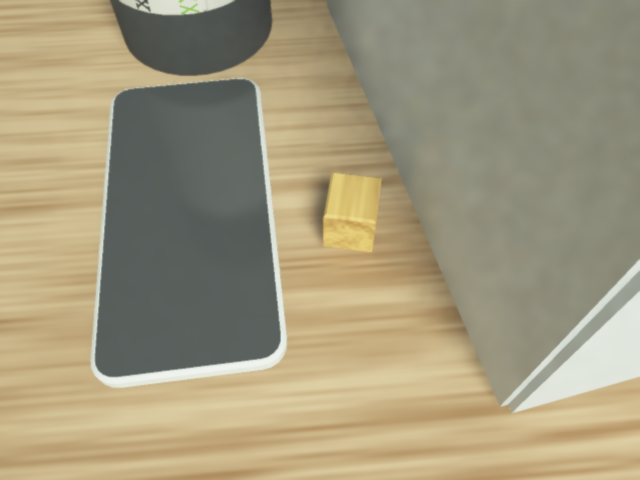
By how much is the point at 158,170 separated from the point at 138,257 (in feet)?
0.16

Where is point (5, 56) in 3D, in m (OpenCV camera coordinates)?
(-0.179, -0.105, 0.330)

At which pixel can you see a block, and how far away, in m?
[351, 211], 0.243 m

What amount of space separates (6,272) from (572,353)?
9.11 inches

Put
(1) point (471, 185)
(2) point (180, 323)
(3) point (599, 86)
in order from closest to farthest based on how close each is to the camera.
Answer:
1. (3) point (599, 86)
2. (1) point (471, 185)
3. (2) point (180, 323)

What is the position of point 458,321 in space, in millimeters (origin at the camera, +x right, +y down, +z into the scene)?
(58, 34, 245)

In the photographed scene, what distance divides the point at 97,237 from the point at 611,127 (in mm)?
219

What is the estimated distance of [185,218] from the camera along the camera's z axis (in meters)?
0.26

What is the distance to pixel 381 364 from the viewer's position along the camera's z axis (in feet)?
0.77

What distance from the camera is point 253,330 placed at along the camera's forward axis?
23.4 cm

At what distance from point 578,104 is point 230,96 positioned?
0.20 m

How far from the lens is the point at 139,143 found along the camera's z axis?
0.28 metres

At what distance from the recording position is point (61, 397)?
228mm

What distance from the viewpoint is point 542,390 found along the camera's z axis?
20.3cm

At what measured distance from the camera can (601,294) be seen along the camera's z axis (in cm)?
14.3

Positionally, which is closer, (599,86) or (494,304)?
(599,86)

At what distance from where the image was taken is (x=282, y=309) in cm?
24.0

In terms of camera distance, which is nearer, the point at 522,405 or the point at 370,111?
the point at 522,405
